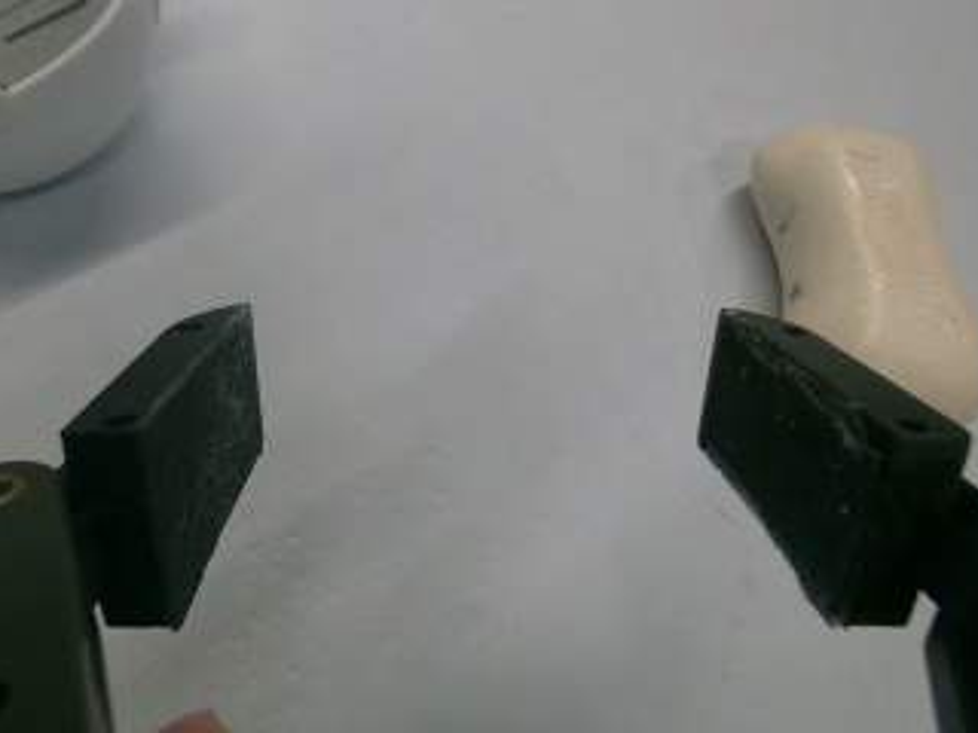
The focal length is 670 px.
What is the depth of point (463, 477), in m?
0.16
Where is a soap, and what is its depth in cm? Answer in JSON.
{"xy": [881, 255], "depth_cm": 16.8}
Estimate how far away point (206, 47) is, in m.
0.20
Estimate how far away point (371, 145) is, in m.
0.20
